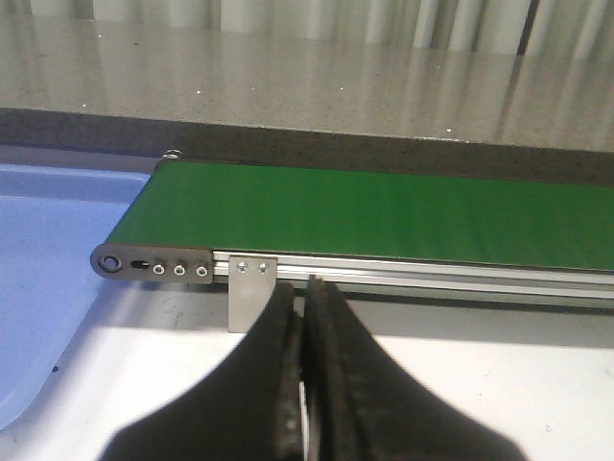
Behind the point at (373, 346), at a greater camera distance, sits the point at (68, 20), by 929 mm.
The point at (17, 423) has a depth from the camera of 276 mm.
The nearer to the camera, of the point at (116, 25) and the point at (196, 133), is the point at (196, 133).
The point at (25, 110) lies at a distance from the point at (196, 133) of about 172 mm.
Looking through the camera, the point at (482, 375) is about 336 mm away.
